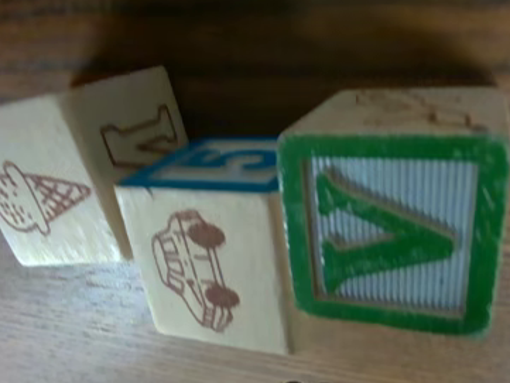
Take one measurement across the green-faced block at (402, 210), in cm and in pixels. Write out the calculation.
True span ≈ 2.9 cm
Edges: (284, 210), (505, 210)
Span in pixels = 505 - 284 = 221 px
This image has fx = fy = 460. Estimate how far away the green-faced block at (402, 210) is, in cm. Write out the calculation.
Depth = focal length * true span / span in pixels = 460 * 2.9 / 221 = 6.0 cm
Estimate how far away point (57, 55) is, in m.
0.103
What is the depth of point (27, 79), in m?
0.109
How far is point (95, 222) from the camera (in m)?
0.081
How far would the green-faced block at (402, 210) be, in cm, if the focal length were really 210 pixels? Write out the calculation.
Depth = focal length * true span / span in pixels = 210 * 2.9 / 221 = 2.8 cm
